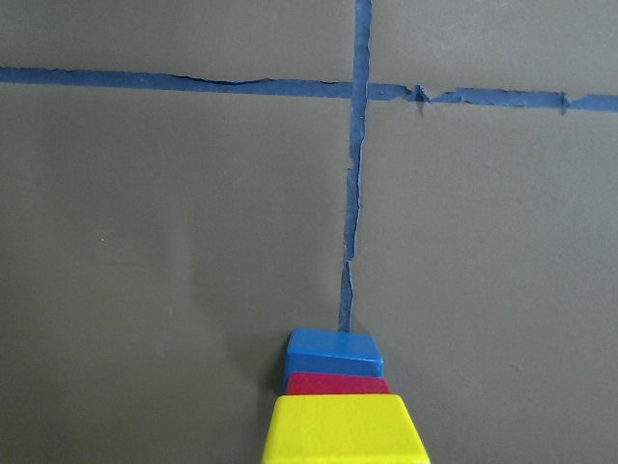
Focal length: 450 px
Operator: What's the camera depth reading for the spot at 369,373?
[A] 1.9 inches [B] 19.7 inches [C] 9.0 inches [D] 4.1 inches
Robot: C
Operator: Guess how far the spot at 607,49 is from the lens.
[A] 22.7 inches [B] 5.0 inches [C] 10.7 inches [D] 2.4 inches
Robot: C
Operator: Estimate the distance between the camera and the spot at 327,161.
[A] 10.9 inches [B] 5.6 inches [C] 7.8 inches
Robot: A
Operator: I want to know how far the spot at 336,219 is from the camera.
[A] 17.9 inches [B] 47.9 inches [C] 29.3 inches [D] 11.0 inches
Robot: D
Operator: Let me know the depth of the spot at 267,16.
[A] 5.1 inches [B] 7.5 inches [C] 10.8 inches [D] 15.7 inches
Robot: C
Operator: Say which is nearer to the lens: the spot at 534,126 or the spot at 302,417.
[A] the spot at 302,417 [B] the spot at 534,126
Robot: A
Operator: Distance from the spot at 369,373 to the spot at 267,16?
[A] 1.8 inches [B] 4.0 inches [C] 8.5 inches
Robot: C
